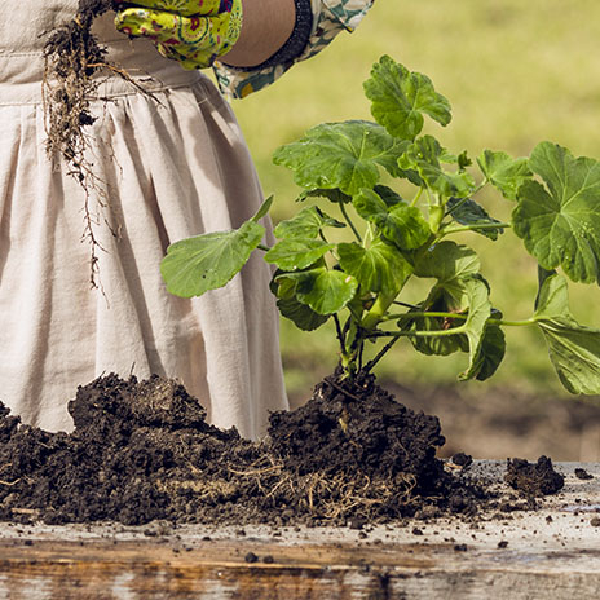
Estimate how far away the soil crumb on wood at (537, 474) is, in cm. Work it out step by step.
Endpoints: (504, 477), (564, 477)
Actual size ≈ 3.8 cm
Size in the image = 564 − 504 = 60 px
Focal length ≈ 4070 px
Depth = focal length × actual size ÷ size in the image = 4070 × 3.8 ÷ 60 = 257.8 cm
